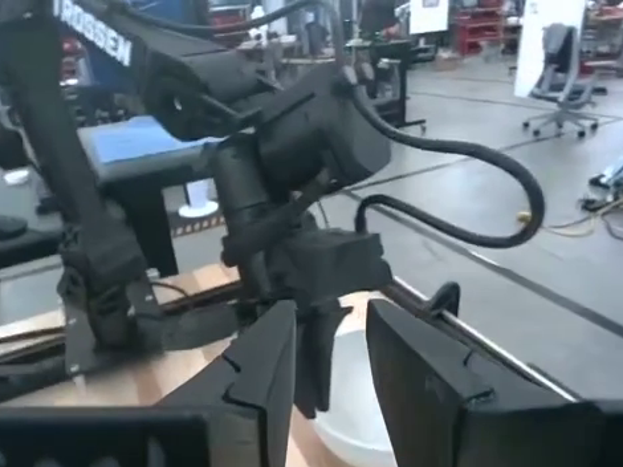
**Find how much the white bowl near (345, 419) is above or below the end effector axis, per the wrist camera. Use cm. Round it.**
down by 27

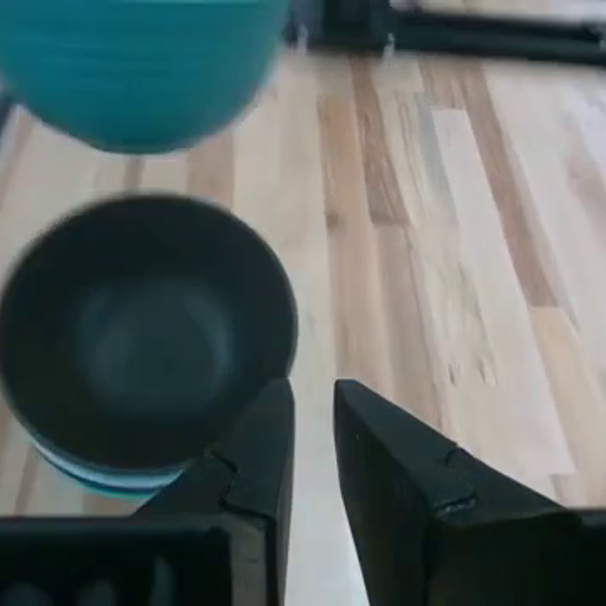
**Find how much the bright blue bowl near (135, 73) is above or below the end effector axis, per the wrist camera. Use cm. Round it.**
up by 7

